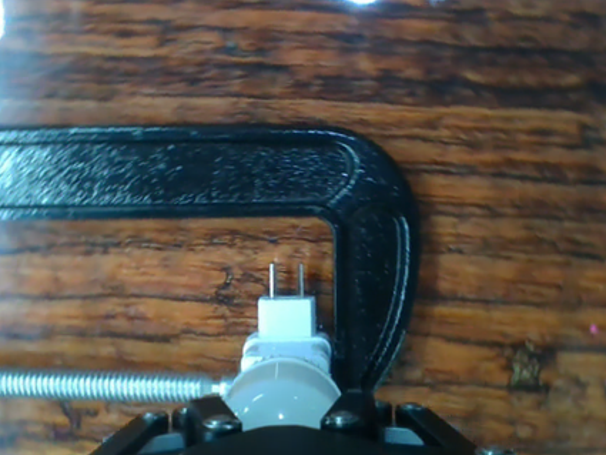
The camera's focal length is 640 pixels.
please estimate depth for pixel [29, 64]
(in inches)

Approximately 12.8 inches.

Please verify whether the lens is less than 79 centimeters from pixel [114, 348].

yep

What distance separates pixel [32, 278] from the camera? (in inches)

I'd estimate 13.1 inches.

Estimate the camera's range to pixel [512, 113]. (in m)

0.314 meters.

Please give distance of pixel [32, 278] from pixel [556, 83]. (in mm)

Looks like 280 millimeters.

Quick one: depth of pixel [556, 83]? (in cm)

Maybe 31.2 centimeters.

